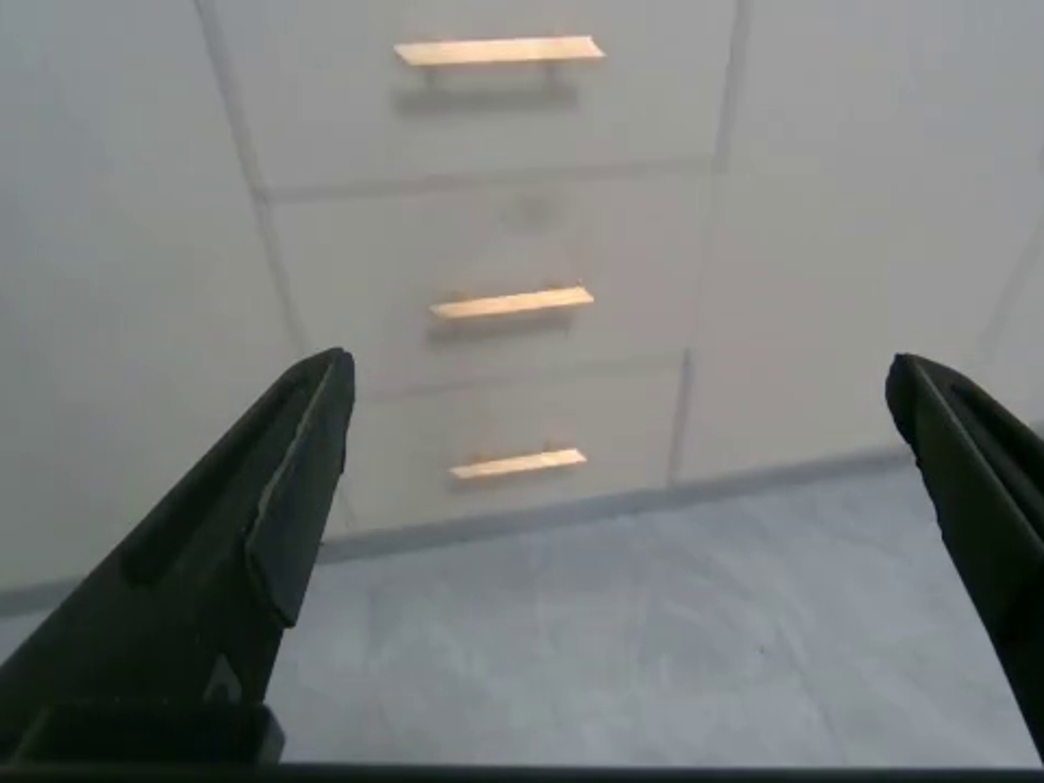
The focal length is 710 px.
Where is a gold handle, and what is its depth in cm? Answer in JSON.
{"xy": [568, 46], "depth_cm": 55.5}
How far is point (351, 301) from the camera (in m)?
0.663
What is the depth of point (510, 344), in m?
0.746
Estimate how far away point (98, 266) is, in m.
0.584
